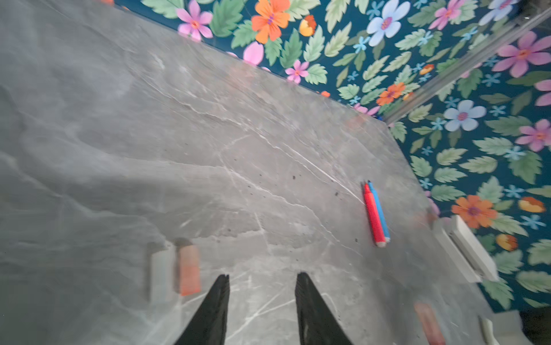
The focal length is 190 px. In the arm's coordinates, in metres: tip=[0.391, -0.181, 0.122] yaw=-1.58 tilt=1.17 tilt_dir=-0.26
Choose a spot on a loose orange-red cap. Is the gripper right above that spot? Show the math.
Loose orange-red cap: at (188, 270)
Spot straight below the gripper: (199, 305)
Gap right in the image ≈ -0.018 m
Gap up in the image ≈ 0.022 m
Image right, in the arm's axes = (cos(yaw), sin(yaw)) = (cos(-1.58), sin(-1.58)) = (-0.009, -1.000)
Image up, in the arm's axes = (-sin(yaw), cos(yaw)) = (1.000, -0.009)
Move = gap right · image right + gap up · image up = -0.018 · (-0.009, -1.000) + 0.022 · (1.000, -0.009) = (0.022, 0.018) m
Goal = tip + move = (0.391, -0.181) + (0.022, 0.018) = (0.413, -0.163) m
Length of the move = √(0.022² + 0.018²) = 0.028 m
Lined up (within 0.02 m)? 0.028 ≥ 0.02, so no
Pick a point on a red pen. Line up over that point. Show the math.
Red pen: at (372, 215)
Spot straight below the gripper: (199, 305)
Gap right in the image ≈ 0.295 m
Gap up in the image ≈ 0.143 m
Image right, in the arm's axes = (cos(yaw), sin(yaw)) = (cos(-1.58), sin(-1.58)) = (-0.009, -1.000)
Image up, in the arm's axes = (-sin(yaw), cos(yaw)) = (1.000, -0.009)
Move = gap right · image right + gap up · image up = 0.295 · (-0.009, -1.000) + 0.143 · (1.000, -0.009) = (0.140, -0.296) m
Goal = tip + move = (0.391, -0.181) + (0.140, -0.296) = (0.531, -0.477) m
Length of the move = √(0.140² + (-0.296)²) = 0.327 m
Lined up before the move (within 0.02 m)? 0.327 ≥ 0.02, so no
